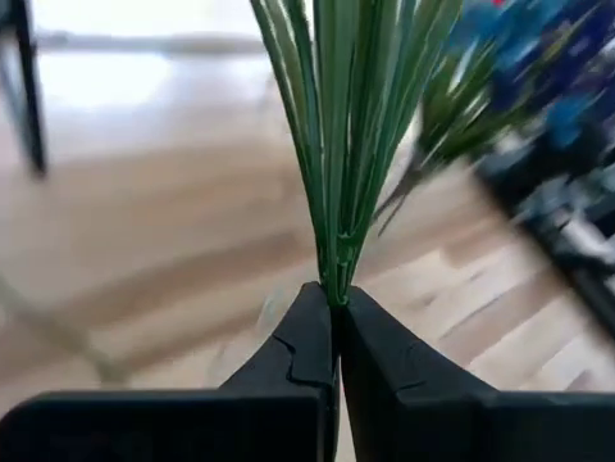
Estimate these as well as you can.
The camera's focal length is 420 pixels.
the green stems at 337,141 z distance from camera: 9.2 centimetres.
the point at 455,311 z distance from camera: 53.5 centimetres.
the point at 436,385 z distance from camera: 6.0 centimetres.
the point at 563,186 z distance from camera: 65.6 centimetres.
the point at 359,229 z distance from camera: 9.9 centimetres.
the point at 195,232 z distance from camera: 42.3 centimetres.
